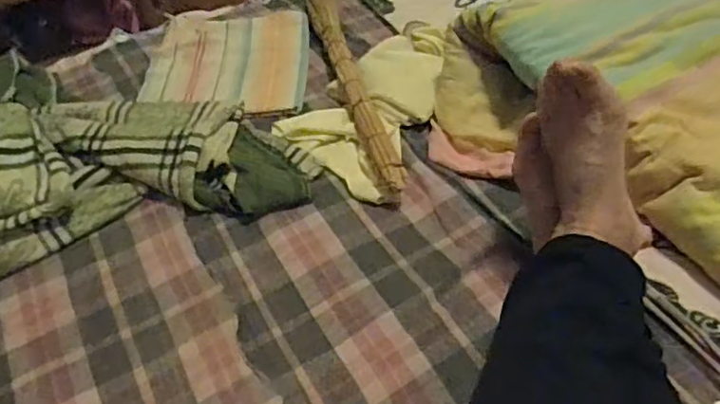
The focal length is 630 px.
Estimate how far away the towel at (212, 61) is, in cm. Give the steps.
Endpoints: (149, 61), (307, 61)
Real span ≈ 25.2 cm
Span in the image = 307 - 149 = 158 px
Depth = focal length * real span / span in the image = 630 * 25.2 / 158 = 100.5 cm
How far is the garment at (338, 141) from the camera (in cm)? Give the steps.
Endpoints: (437, 30), (328, 169)
Real span ≈ 25.3 cm
Span in the image = sqrt((437 - 328)^2 + (169 - 30)^2) = 177 px
Depth = focal length * real span / span in the image = 630 * 25.3 / 177 = 90.1 cm
